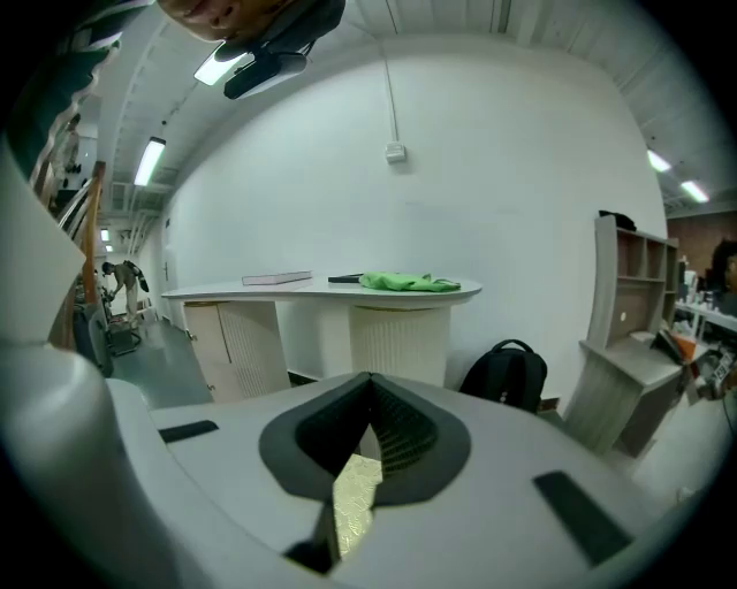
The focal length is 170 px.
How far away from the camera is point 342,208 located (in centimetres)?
79.3

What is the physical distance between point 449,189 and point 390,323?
65.3cm

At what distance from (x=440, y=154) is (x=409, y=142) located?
15.8cm

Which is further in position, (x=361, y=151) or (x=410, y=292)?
(x=361, y=151)

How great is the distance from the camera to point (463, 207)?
641 mm

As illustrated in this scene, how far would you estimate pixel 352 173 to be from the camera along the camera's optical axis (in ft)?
2.460

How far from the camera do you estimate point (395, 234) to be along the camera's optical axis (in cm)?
74.1

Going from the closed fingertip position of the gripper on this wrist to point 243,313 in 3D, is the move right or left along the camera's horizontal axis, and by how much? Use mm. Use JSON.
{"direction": "left", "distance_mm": 454}

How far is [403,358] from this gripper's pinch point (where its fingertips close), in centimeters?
29.0

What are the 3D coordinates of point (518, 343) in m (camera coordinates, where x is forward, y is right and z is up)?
(0.534, 0.562, -0.196)

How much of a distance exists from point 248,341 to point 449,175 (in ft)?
3.472

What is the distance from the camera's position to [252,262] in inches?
40.70

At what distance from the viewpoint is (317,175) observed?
0.804 m

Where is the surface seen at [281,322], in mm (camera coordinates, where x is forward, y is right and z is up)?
(1051, -585, -200)

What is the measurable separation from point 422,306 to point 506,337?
0.678 metres

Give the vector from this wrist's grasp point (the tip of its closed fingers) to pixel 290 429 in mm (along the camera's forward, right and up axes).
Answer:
(-55, -23, 1)

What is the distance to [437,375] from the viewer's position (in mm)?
401

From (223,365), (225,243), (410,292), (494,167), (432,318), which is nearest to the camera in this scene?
(410,292)

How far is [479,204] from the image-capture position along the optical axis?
2.029ft

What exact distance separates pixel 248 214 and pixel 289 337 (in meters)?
0.891

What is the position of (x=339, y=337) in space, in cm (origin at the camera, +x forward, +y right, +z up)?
(93.3, -17.8, -25.2)

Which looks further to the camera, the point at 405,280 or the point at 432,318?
the point at 432,318

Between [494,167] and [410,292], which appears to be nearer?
[410,292]

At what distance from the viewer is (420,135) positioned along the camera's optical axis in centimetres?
62.9

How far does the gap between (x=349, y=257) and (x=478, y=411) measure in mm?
804

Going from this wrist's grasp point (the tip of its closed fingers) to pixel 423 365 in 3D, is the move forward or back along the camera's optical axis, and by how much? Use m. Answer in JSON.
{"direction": "forward", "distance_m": 0.271}

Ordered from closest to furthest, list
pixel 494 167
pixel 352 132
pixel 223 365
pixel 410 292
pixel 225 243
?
pixel 410 292
pixel 223 365
pixel 494 167
pixel 352 132
pixel 225 243
